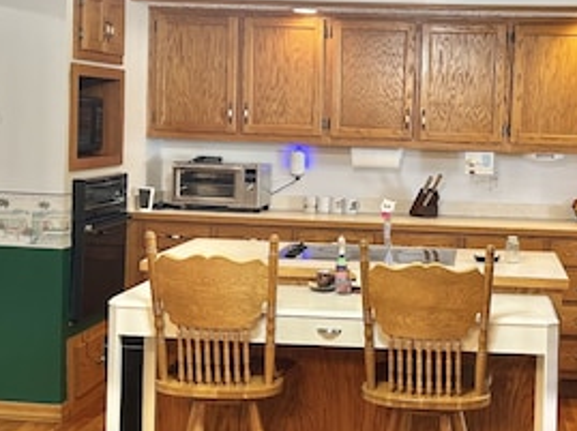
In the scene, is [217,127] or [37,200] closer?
[37,200]

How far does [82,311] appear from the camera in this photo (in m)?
5.00

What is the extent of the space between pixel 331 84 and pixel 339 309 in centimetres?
251

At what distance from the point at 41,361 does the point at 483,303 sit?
8.59 feet

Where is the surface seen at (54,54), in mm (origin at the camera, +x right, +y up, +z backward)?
(-1098, 765, -4753)

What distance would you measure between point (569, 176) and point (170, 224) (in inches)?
93.4

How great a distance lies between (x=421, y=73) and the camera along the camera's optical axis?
5.53 metres

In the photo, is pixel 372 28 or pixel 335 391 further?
pixel 372 28

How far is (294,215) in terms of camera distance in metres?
5.57

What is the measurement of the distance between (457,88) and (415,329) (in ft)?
8.93

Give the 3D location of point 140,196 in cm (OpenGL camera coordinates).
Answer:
(-83, 11, -568)

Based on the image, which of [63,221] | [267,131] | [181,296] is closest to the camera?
[181,296]

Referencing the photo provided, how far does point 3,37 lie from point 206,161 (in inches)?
56.5

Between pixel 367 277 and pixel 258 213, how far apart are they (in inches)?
102

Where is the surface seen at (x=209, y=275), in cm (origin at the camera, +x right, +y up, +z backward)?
(-25, -19, -319)

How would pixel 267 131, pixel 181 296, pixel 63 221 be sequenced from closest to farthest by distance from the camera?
pixel 181 296
pixel 63 221
pixel 267 131

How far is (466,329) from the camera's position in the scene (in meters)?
3.06

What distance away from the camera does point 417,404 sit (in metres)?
3.13

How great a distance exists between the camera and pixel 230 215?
218 inches

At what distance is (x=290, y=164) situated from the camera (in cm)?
597

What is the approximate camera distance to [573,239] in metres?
5.20

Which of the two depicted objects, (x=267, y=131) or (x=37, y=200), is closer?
(x=37, y=200)

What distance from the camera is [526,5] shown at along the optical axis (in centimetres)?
521
